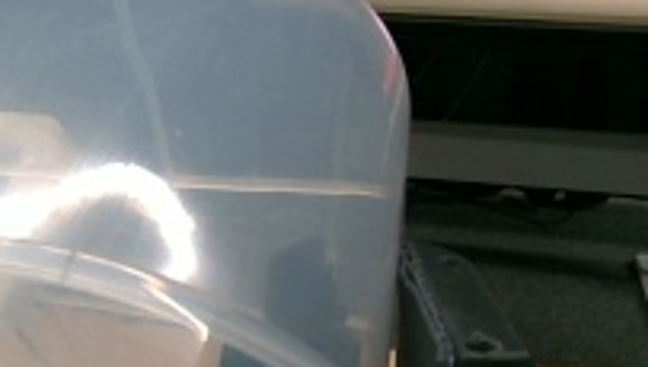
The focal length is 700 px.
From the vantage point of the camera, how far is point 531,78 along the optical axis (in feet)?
6.19

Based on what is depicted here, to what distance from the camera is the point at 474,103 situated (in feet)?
6.31

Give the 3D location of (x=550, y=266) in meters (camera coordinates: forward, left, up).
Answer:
(1.831, -0.596, -0.221)

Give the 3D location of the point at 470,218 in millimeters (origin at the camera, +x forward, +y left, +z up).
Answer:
(2077, -435, -108)

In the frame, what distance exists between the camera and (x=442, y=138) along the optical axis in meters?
1.71

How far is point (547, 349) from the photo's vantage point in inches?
60.12

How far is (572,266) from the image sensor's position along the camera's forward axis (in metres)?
1.83

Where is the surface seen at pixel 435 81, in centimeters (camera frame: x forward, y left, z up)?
(190.0, -29.7, 26.9)

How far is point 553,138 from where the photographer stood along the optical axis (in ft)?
5.42

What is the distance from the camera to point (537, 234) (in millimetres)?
1993

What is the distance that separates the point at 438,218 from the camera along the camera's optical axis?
2080 mm

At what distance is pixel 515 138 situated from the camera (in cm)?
166.9
